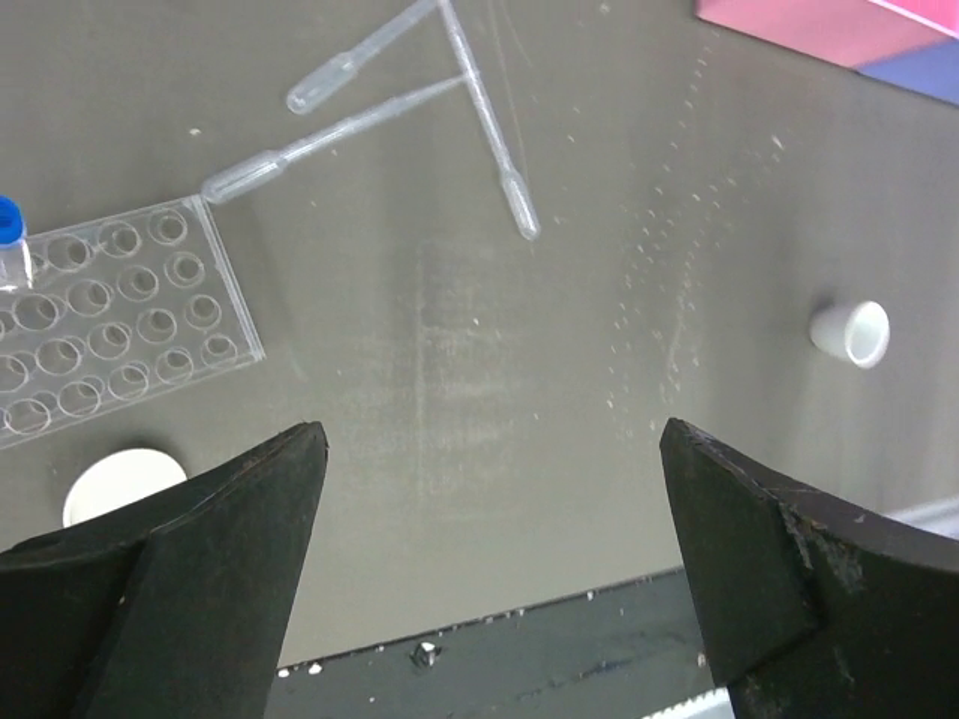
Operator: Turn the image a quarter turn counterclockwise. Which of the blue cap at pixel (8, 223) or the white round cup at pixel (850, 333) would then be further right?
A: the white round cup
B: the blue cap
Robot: A
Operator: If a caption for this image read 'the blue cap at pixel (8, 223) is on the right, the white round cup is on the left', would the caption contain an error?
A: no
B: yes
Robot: B
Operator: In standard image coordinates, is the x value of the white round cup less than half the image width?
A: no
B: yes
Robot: A
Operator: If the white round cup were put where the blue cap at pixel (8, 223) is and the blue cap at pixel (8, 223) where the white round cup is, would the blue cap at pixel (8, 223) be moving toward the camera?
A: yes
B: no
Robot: B
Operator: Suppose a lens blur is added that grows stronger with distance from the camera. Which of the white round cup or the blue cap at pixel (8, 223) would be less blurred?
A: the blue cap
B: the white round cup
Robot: A
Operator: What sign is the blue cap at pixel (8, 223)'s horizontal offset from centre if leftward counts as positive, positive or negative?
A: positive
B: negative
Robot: A
